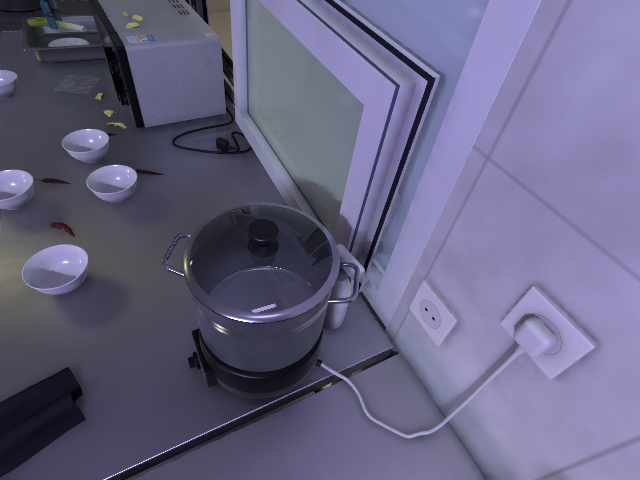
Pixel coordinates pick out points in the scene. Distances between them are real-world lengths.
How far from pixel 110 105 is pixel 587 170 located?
1.351m

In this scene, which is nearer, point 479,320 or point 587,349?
point 587,349

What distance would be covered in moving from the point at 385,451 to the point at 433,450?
0.083 metres

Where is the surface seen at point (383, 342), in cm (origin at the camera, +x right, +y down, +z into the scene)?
(12.9, 20.8, 77.2)

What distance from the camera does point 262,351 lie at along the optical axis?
1.751 feet

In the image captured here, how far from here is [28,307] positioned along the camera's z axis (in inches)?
29.00

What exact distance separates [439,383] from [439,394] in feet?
0.083

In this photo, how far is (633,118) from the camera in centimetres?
31.5

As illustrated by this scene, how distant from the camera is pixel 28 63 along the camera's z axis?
137.8 centimetres

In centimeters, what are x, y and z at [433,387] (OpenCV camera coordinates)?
(20.7, 26.8, 69.2)

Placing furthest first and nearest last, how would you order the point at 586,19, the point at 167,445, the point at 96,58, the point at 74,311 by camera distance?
1. the point at 96,58
2. the point at 74,311
3. the point at 167,445
4. the point at 586,19

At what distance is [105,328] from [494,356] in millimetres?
681

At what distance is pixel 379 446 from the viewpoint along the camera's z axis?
63.8cm

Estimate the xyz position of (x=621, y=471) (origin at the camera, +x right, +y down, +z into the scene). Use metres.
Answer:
(0.324, 0.249, 0.409)

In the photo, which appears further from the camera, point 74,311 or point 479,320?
point 74,311

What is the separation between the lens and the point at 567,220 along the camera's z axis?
1.271 feet

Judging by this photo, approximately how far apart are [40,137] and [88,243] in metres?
0.479

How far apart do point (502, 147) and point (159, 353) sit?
654 mm

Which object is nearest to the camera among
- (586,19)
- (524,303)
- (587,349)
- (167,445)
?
(586,19)

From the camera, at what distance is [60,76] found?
1.341 metres

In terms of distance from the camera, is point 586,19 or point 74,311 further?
point 74,311

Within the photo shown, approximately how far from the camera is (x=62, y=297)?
75.9cm

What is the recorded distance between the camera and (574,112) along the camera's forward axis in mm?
354
